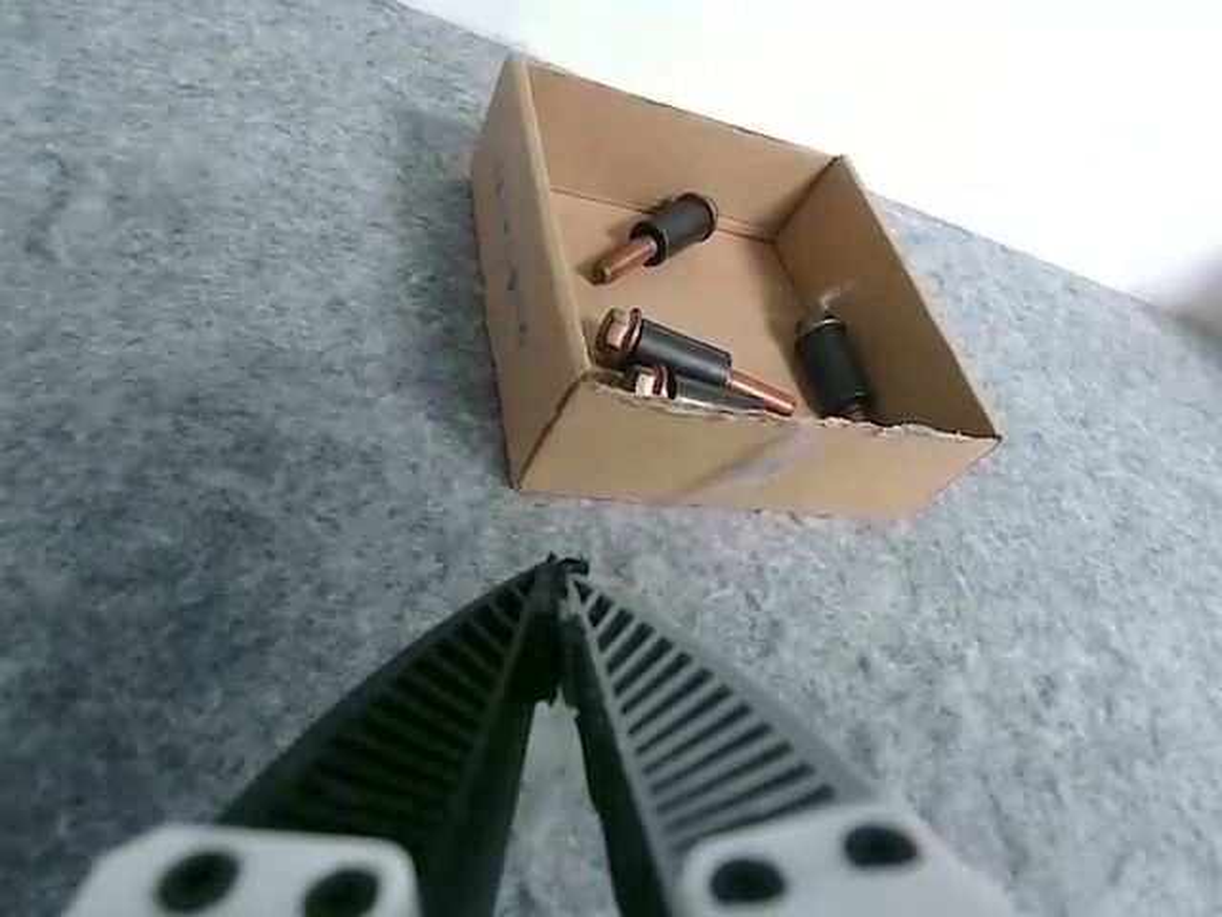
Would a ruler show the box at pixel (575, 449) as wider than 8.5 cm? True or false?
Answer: true
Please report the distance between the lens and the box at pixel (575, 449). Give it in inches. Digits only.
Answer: 9
